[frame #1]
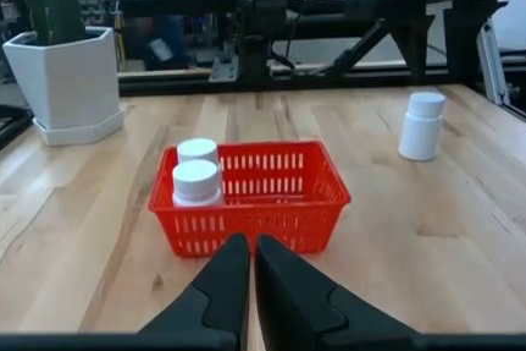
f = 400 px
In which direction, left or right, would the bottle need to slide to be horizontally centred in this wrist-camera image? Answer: left
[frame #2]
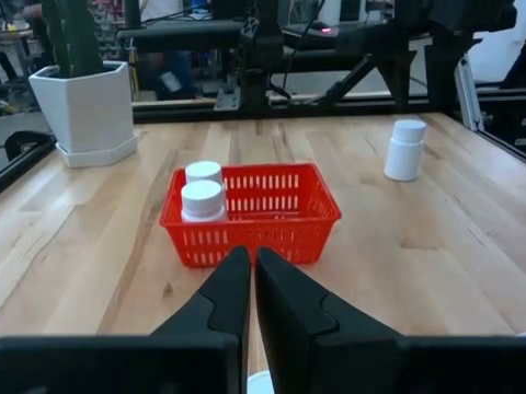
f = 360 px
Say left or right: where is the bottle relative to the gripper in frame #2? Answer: right
